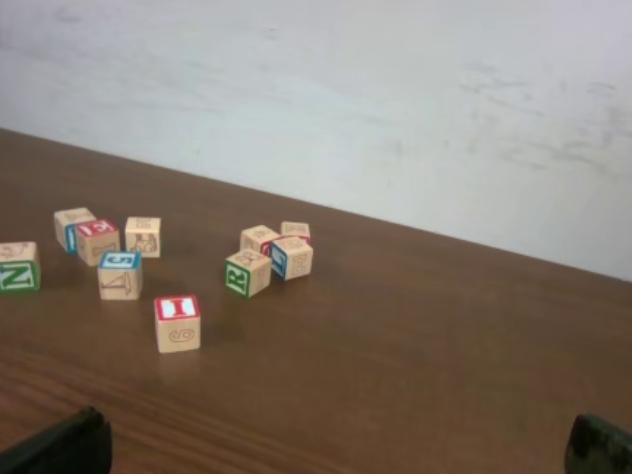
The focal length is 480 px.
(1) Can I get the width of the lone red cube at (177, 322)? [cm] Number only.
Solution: 3.0
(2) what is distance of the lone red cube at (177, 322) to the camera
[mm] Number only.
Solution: 342
